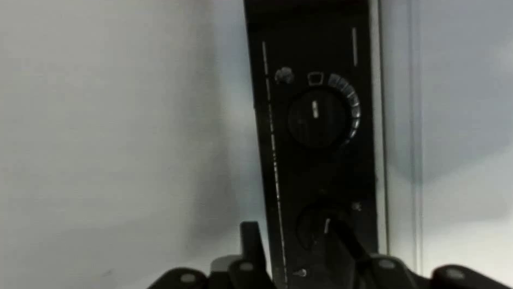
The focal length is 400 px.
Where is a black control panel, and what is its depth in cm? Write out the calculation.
Pixel: (319, 166)
Endpoints: (260, 152), (373, 143)
Span in pixels = sqrt((373 - 260)^2 + (152 - 143)^2) = 113 px
Physical span: about 4.9 cm
Distance = focal length * physical span / span in pixels = 400 * 4.9 / 113 = 17.3 cm
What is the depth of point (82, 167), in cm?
12.2
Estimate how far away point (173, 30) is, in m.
0.15
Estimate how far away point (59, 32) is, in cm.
11.4
